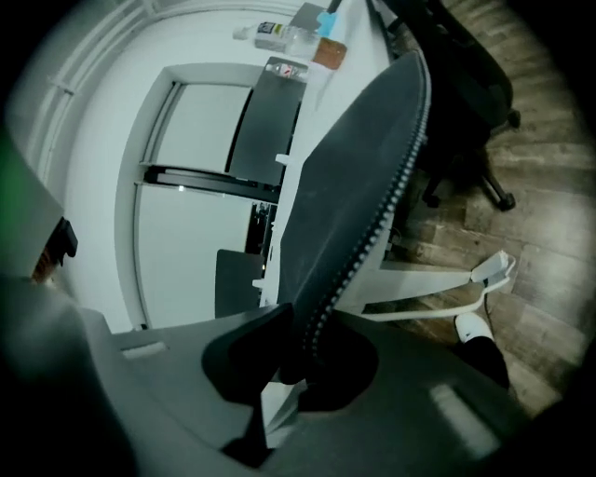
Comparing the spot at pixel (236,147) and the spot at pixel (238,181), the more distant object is the spot at pixel (238,181).
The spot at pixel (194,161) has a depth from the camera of 0.634 meters.
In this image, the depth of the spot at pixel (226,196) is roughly 0.680 meters.
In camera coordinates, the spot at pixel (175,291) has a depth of 0.679 meters.
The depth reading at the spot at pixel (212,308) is 0.751 meters.
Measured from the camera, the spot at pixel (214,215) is 0.678 meters away.
